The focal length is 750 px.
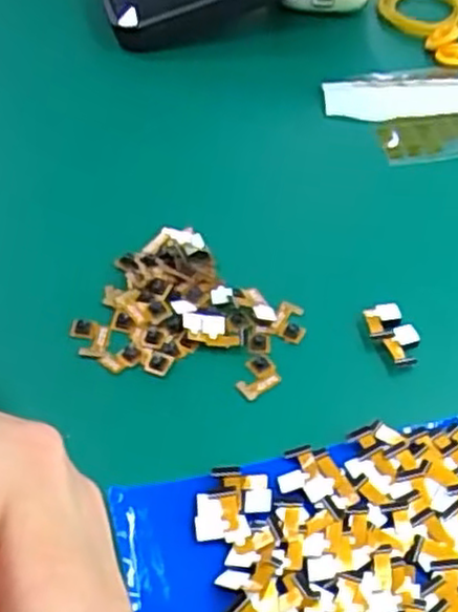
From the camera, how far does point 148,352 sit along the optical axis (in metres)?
0.286

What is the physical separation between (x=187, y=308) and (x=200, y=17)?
19.8 centimetres

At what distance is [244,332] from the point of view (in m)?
0.294

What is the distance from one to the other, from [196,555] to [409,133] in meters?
0.253

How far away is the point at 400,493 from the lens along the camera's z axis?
0.798 ft

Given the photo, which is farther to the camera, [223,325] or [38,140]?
[38,140]

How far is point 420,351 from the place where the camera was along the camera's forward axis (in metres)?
0.491

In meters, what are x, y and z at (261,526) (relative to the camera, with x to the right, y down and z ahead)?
(0.010, 0.070, 0.234)

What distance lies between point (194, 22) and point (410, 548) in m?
0.311

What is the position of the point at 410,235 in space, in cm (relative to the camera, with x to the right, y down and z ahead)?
(10.1, -3.8, 42.3)

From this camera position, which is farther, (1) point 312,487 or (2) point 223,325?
(2) point 223,325

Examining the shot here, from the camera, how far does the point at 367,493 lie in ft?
0.802

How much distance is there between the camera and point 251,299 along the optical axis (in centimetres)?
30.4

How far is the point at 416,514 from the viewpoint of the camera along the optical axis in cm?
23.7

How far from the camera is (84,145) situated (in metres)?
0.501

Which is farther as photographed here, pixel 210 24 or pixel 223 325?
pixel 210 24

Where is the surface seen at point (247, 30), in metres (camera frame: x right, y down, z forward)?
(0.012, -0.144, 0.434)

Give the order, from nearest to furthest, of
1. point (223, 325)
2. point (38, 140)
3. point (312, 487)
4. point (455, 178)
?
point (312, 487), point (223, 325), point (455, 178), point (38, 140)

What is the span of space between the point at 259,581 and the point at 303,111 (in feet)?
0.867

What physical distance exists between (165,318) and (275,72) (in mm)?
182

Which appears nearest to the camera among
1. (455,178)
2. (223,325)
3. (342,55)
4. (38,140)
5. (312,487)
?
(312,487)

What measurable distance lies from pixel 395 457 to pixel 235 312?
0.088 m

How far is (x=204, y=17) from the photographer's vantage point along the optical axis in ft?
1.404
